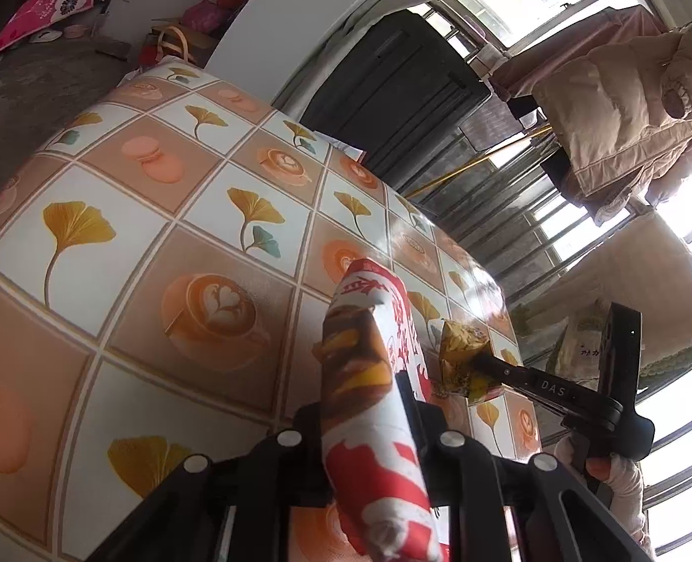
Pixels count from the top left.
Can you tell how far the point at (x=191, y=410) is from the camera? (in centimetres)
Estimated at 12.1 centimetres.
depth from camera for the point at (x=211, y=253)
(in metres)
It's roughly 0.182 metres from the lens.
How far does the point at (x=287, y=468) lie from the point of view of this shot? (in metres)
0.070 metres.
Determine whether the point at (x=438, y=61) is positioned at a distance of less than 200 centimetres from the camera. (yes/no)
yes
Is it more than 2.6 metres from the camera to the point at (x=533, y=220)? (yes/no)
no
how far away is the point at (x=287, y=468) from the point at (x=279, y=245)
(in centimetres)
Around 17.9 centimetres, point to point.
